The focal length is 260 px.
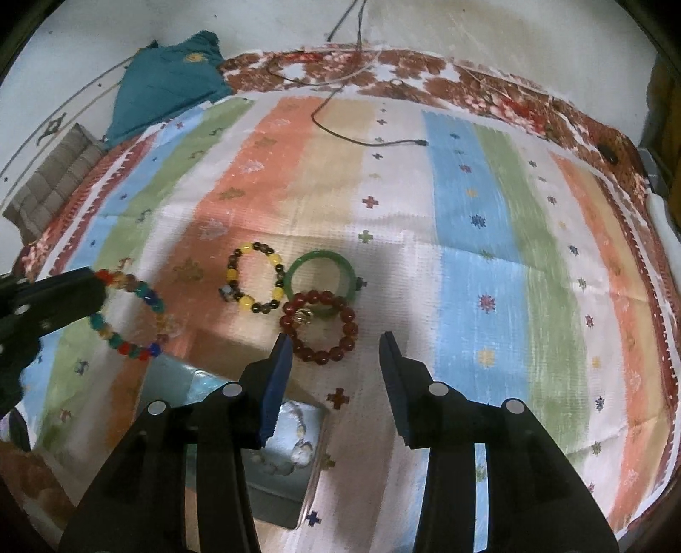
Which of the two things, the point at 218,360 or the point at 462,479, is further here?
the point at 218,360

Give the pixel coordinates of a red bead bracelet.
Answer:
(350, 328)

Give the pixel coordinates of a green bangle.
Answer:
(329,255)

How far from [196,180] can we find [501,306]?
17.71 inches

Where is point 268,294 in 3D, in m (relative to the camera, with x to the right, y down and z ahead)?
(-0.071, 0.016, 0.257)

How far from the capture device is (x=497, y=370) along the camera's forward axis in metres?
0.21

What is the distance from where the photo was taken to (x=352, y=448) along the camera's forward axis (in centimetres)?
18.1

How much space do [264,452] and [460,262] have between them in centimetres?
26.8

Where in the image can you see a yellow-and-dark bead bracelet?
(232,275)

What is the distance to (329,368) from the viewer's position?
22.0cm

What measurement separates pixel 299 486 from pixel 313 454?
0.03 metres

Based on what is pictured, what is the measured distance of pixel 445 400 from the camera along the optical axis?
0.07m

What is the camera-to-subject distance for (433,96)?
1.660ft

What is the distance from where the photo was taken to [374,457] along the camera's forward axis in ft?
0.58

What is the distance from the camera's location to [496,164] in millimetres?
373

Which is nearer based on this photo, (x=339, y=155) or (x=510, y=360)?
(x=510, y=360)

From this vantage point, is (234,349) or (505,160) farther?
(505,160)

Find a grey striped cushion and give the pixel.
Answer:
[55,183]

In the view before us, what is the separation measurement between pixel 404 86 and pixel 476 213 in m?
0.46

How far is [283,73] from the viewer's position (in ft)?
1.88

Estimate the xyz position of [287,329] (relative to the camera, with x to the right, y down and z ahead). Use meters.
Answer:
(-0.048, 0.047, 0.237)

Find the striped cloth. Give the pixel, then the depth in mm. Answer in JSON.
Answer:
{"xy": [481, 238], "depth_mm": 283}
